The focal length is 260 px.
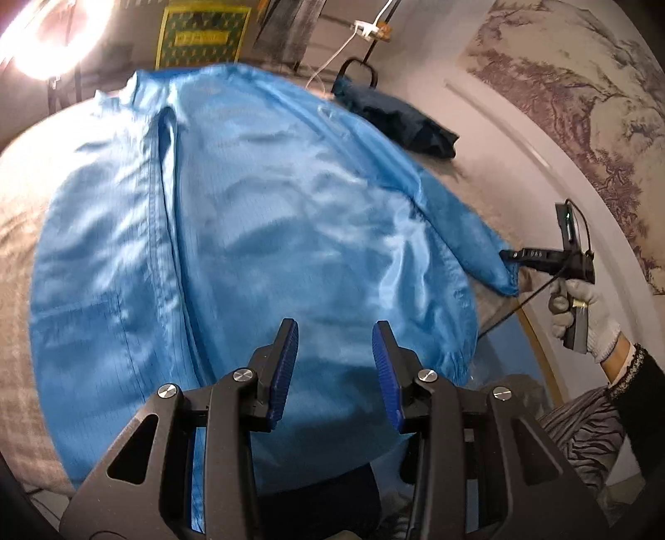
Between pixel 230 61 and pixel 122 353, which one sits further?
pixel 230 61

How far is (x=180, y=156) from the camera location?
0.801 feet

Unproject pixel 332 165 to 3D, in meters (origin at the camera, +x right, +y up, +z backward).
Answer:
(-0.001, 0.137, -0.342)

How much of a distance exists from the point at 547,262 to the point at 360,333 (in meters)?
0.34

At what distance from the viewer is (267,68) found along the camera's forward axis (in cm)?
88.2

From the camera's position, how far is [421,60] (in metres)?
1.13

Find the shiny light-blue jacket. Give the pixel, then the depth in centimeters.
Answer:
(248, 232), 22.2 centimeters

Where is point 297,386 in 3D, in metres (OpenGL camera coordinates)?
(-0.025, -0.085, -0.160)

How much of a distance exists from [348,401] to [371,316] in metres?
0.08

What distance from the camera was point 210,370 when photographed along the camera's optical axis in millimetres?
145

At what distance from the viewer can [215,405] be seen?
62 mm

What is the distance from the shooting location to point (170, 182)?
213mm

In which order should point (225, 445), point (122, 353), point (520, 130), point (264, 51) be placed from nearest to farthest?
point (225, 445), point (122, 353), point (264, 51), point (520, 130)

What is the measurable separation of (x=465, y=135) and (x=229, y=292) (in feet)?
4.31

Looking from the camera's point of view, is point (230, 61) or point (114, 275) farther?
point (230, 61)

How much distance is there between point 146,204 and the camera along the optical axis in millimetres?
195

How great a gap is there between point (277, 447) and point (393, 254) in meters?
0.21

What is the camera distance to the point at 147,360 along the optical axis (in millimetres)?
133
